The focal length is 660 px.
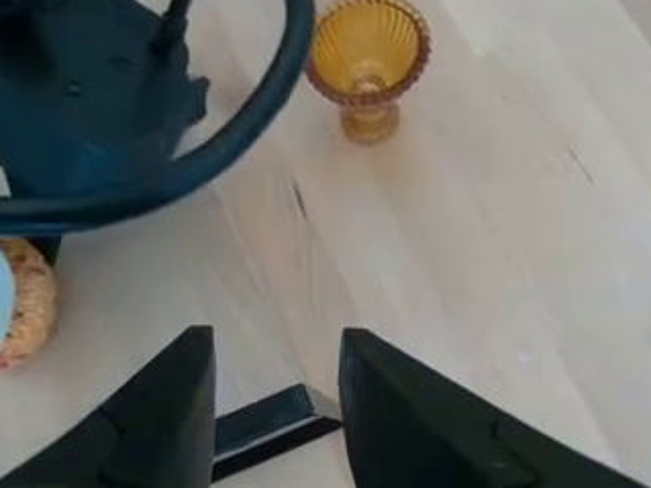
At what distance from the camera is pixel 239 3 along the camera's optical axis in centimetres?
48.9

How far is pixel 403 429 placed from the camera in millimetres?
80

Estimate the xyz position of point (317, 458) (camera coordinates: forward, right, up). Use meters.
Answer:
(0.401, -0.006, -0.129)

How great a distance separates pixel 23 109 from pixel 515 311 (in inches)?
12.62

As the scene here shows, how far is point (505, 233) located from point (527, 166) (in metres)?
0.046

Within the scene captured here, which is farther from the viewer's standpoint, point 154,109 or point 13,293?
point 13,293

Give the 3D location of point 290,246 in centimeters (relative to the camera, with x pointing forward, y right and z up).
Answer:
(43.7, -2.4, -0.1)

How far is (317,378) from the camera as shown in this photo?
0.414 meters

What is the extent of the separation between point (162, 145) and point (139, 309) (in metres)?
0.121

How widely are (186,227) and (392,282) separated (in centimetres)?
17.2

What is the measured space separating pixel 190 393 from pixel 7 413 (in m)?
0.240

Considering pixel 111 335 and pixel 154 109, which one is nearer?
pixel 154 109

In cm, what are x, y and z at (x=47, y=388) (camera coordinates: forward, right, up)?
(27.6, -12.2, -6.4)

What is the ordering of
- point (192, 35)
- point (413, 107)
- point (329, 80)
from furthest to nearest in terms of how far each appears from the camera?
1. point (192, 35)
2. point (413, 107)
3. point (329, 80)

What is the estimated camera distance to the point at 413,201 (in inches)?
17.22

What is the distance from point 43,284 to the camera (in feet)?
0.871

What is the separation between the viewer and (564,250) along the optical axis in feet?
1.381

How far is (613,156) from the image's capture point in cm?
43.3

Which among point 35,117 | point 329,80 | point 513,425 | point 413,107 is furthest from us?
point 413,107

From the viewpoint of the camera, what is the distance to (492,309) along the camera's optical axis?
416 millimetres

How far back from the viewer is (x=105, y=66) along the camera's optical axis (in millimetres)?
183

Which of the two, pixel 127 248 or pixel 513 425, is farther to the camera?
pixel 127 248
